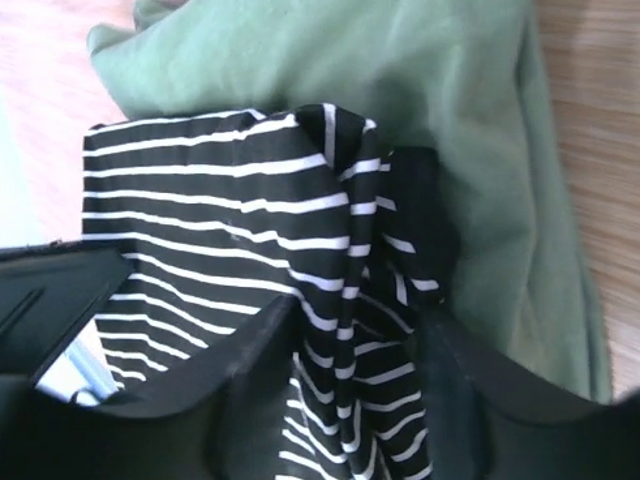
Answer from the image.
**Question:** In image terms, is the striped cloth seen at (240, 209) left of the end effector? Yes or no?
**Answer:** yes

**Question:** The striped cloth: how far in front of the fingers, along the direction the hand points?
**Answer:** 30 millimetres

